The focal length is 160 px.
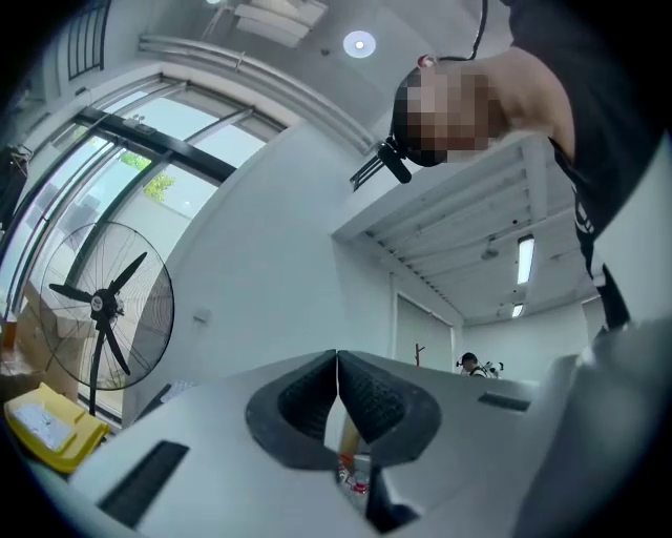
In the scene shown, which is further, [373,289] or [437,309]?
[437,309]

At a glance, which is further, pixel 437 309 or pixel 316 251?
pixel 437 309

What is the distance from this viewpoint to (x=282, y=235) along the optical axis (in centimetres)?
168.6

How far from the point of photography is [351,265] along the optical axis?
221.6cm

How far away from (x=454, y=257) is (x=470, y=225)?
0.829m

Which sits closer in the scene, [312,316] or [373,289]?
[312,316]

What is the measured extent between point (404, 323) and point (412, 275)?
98.3cm

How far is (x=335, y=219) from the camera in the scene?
2162 mm

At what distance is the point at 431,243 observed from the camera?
2.356m

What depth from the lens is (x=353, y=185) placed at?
2.888m

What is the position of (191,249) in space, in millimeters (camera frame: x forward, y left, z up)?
(1074, 1249, 172)

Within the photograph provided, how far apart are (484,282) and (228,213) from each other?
4.823 m

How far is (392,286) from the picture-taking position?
8.748 feet

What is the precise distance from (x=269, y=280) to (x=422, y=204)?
2.015 m

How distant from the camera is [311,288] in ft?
5.649

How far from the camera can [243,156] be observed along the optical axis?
209.4cm

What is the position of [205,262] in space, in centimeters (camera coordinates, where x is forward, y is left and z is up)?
(112.9, 113.1, 6.3)
